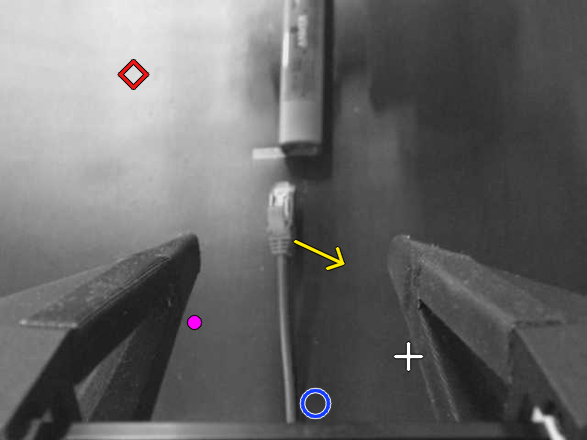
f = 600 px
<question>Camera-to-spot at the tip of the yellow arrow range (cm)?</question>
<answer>29.4 cm</answer>
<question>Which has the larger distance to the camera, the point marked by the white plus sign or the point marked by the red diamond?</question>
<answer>the point marked by the red diamond</answer>
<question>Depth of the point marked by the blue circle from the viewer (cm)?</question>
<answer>27.4 cm</answer>
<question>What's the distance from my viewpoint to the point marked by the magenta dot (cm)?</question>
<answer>28.8 cm</answer>
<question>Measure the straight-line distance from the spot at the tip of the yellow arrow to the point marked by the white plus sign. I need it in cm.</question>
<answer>5.4 cm</answer>
